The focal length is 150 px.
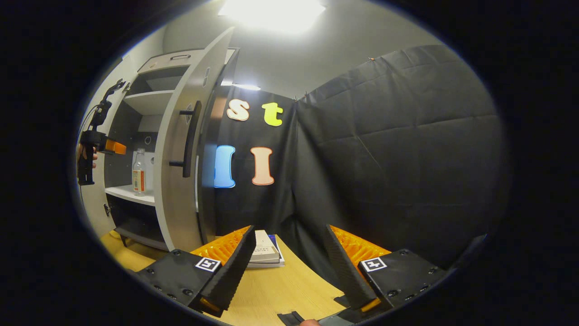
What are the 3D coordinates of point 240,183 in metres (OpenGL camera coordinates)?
(-0.319, -0.127, -0.907)

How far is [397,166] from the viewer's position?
522 millimetres

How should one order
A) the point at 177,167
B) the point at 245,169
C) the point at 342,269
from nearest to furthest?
1. the point at 342,269
2. the point at 177,167
3. the point at 245,169

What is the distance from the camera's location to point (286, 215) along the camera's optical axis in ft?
3.489

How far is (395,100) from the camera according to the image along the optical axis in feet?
1.662

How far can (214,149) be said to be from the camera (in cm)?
60.8

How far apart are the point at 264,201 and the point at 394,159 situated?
2.855 feet

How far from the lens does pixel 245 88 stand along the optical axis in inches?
40.49

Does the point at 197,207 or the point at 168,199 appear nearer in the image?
the point at 168,199

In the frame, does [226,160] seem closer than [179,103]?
No

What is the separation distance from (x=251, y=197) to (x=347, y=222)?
64.6cm

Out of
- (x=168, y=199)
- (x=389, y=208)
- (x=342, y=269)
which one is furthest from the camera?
(x=389, y=208)

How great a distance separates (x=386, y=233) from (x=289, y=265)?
1.635 ft

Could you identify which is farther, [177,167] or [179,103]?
[177,167]

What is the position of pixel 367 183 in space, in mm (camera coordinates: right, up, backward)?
(403, -99, -658)

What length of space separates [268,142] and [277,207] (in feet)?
1.846

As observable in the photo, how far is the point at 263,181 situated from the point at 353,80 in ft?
3.390

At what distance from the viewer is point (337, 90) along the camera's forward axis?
849 mm

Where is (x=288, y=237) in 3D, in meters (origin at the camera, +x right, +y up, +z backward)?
(-0.002, -0.670, -1.049)

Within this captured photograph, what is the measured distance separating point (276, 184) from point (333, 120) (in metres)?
0.666

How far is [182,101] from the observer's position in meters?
0.172

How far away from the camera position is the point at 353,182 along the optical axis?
726mm

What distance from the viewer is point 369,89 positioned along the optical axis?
0.634 meters
